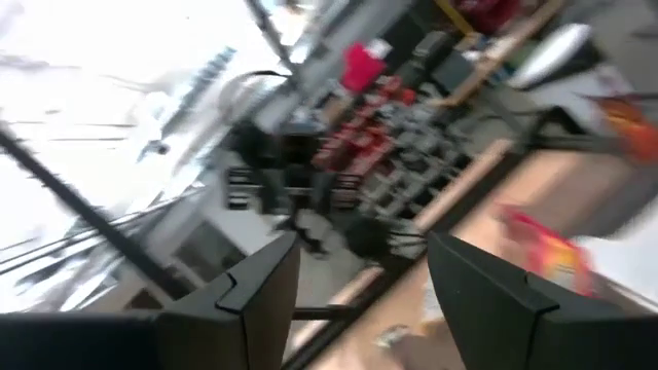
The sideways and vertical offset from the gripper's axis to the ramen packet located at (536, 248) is 17.2 cm to the right and 9.8 cm down.
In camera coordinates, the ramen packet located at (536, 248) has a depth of 29.4 cm.
